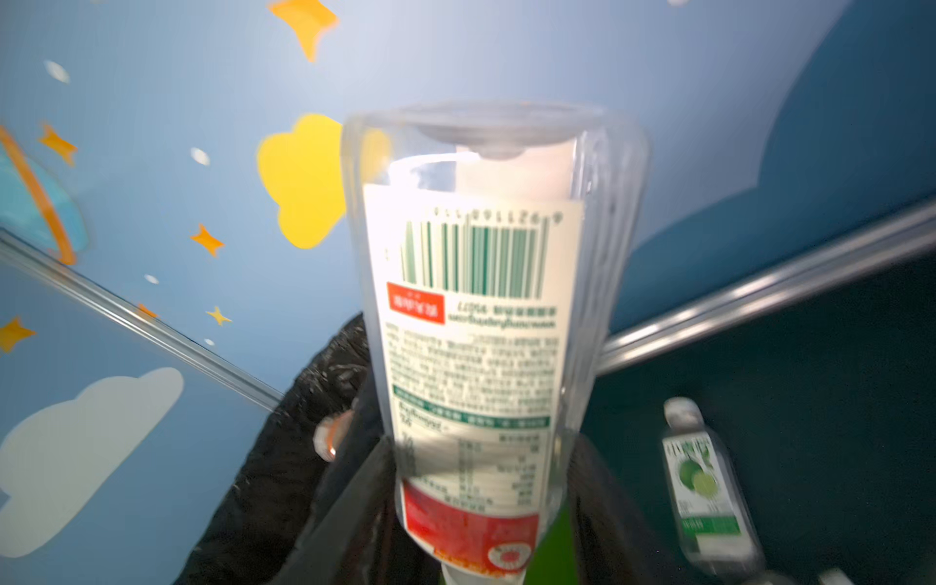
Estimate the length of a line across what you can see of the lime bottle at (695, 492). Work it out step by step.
True size ~ 7.1 cm
Edge pixels: (671, 501), (735, 478)
Apparent size = sqrt((735 - 671)**2 + (501 - 478)**2) = 68 px
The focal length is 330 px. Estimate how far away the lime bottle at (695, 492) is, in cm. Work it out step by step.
Distance = focal length * true size / apparent size = 330 * 7.1 / 68 = 34.5 cm
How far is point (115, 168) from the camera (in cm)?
49.0
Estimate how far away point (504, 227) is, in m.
0.053
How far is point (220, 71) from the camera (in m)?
0.381
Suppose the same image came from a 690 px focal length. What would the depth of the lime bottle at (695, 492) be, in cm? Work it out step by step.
Distance = focal length * true size / apparent size = 690 * 7.1 / 68 = 72.0 cm
